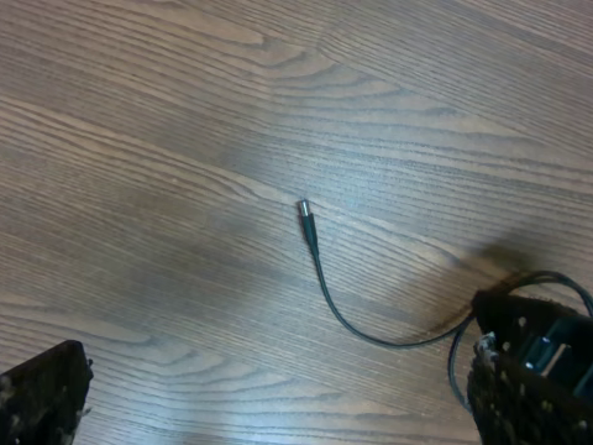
In this image, the depth of the spot at pixel (x=248, y=205) is roughly 0.358 m.
By my estimate, the spot at pixel (x=433, y=113) is 0.373 m from the camera.
The camera sees the spot at pixel (x=184, y=95) at a depth of 0.347 m.
